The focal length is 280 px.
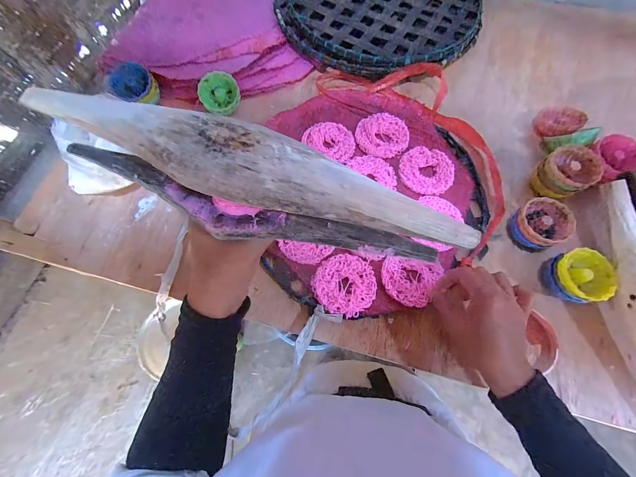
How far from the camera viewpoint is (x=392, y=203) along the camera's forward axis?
0.588 ft

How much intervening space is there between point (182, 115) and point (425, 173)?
13.49 inches

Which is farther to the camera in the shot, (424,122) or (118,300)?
(118,300)

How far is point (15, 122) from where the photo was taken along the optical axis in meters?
0.557

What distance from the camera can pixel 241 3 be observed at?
527 mm

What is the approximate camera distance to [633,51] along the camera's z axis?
49.2 cm

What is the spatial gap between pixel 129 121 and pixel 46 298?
619 mm

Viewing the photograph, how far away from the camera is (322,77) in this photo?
19.05 inches

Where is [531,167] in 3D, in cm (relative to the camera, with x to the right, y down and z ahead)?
(32.7, -10.9, 43.3)

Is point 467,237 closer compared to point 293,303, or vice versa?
point 467,237

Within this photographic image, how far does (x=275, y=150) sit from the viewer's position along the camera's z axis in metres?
0.178

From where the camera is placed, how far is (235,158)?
0.171 metres

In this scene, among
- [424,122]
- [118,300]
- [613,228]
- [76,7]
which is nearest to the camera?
[613,228]

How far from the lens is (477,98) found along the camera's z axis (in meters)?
0.481

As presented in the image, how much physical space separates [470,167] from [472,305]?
8.77 inches

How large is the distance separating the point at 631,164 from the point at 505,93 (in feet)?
0.688

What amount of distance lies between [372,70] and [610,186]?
36.4 centimetres

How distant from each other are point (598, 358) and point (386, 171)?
0.352 meters

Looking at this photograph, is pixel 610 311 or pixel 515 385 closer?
pixel 515 385

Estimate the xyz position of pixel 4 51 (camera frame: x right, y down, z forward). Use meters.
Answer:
(-0.563, -0.336, 0.507)

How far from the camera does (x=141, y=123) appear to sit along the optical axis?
178mm

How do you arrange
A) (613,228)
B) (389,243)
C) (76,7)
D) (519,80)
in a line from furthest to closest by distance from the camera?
1. (76,7)
2. (519,80)
3. (613,228)
4. (389,243)

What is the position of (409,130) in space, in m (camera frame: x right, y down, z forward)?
(0.144, -0.171, 0.446)
